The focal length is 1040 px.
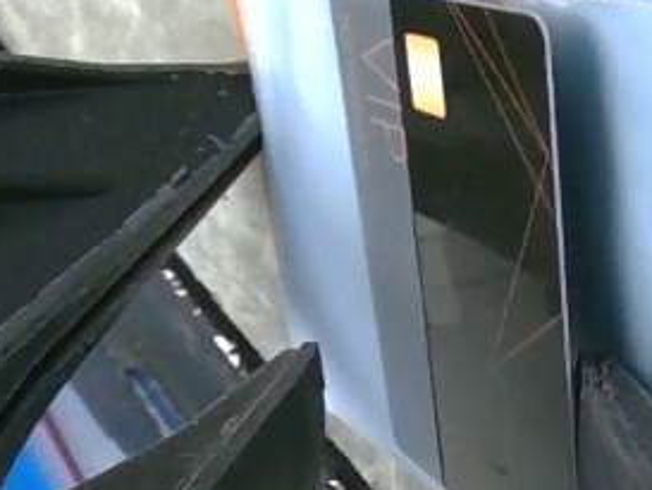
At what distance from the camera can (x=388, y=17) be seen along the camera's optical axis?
0.477 feet

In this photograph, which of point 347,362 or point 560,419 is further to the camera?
point 347,362

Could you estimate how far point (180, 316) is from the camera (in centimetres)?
30.2

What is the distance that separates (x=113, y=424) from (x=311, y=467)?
272 millimetres

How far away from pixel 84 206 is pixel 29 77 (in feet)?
0.083

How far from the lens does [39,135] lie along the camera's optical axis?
0.191 metres

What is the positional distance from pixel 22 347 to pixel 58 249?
2.0cm

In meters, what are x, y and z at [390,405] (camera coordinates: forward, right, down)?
(0.188, 0.012, 0.029)

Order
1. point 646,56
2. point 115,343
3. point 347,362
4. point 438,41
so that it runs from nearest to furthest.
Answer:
point 646,56
point 438,41
point 347,362
point 115,343

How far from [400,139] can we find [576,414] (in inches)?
1.88

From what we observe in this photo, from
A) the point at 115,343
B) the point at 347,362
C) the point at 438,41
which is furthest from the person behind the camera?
the point at 115,343

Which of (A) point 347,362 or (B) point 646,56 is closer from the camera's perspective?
(B) point 646,56

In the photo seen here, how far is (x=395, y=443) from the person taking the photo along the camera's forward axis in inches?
7.50

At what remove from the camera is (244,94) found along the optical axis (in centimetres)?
19.7

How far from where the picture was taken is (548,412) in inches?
5.66

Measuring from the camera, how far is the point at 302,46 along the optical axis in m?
0.171

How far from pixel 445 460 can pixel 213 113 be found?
7.6 centimetres

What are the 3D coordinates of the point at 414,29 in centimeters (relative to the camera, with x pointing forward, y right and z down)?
(14.1, 1.2, -2.9)

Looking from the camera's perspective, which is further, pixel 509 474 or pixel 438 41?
pixel 509 474

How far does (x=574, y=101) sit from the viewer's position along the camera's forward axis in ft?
0.400

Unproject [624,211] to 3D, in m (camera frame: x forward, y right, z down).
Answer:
(0.121, 0.036, -0.004)

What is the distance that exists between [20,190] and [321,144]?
0.051 meters

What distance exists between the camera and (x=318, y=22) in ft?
0.537
